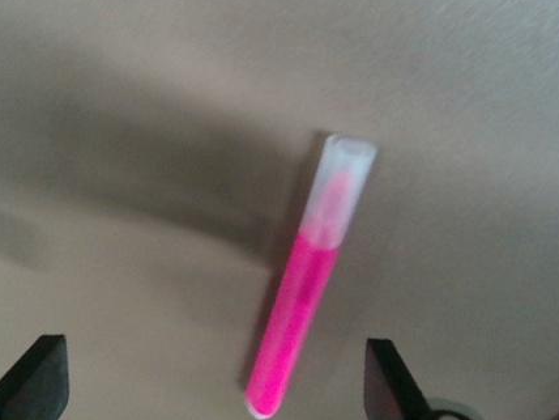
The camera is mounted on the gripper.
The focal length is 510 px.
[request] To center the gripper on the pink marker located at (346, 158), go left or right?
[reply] Right
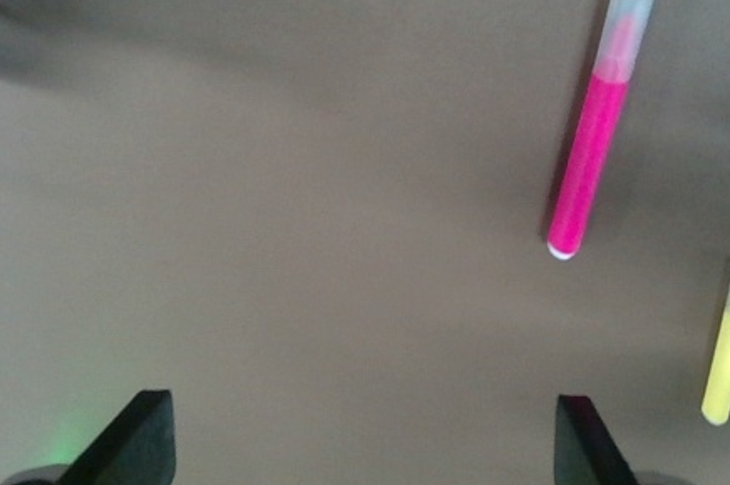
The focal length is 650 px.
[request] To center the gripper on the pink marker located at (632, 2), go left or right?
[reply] Right
